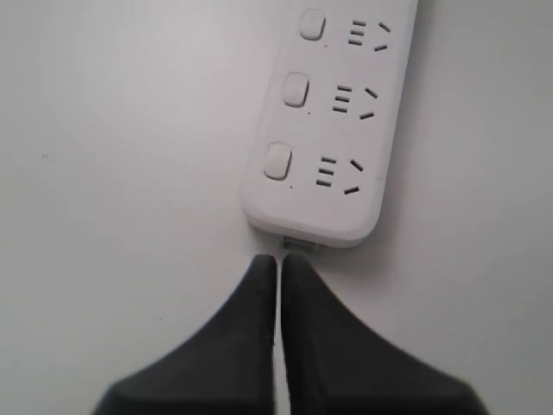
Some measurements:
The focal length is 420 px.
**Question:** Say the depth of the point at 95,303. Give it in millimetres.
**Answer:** Approximately 223 mm.

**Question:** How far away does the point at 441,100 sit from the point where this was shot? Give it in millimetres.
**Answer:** 256 mm, roughly.

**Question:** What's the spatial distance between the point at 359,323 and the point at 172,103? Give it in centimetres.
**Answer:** Close to 20.6 cm.

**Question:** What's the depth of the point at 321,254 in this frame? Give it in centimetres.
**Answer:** Maybe 22.9 cm.

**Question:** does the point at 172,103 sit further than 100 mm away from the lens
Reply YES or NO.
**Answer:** YES

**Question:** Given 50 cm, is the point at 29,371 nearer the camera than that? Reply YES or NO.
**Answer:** YES

